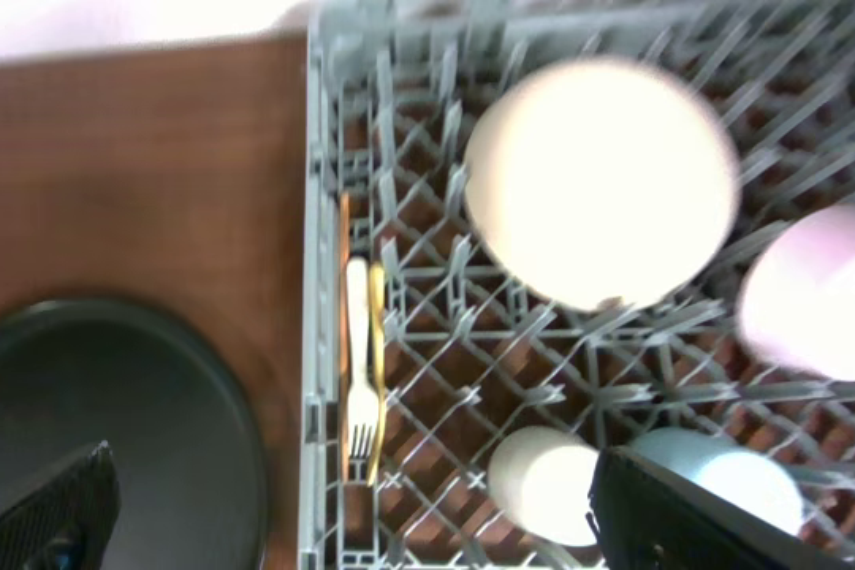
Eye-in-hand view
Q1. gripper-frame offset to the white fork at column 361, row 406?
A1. 0.1 inches right, 7.1 inches down and 9.8 inches forward

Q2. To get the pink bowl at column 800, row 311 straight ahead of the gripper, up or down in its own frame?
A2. Down

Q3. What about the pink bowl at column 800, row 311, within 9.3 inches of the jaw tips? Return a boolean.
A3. False

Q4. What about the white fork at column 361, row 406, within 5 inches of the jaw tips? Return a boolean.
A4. False

